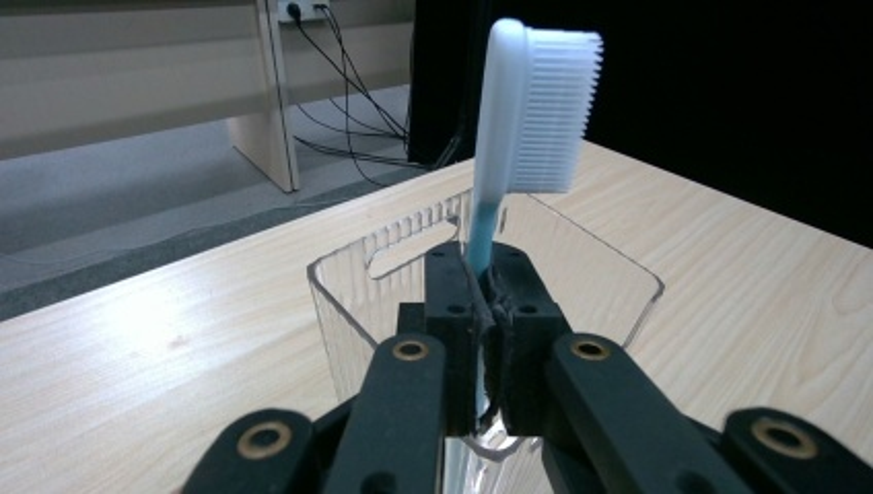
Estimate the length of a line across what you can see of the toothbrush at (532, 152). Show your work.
Real size ≈ 1.9 cm
Opposite edges: (477, 143), (574, 159)
Size in the image = √((574 - 477)² + (159 - 143)²) = 98 px
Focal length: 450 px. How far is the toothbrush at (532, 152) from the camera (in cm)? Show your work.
Distance = focal length · real size / size in the image = 450 · 1.9 / 98 = 8.7 cm
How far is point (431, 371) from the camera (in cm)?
6.6
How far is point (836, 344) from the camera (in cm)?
29.7
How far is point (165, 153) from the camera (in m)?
1.711
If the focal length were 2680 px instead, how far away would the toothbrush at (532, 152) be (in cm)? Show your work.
Distance = focal length · real size / size in the image = 2680 · 1.9 / 98 = 52.0 cm
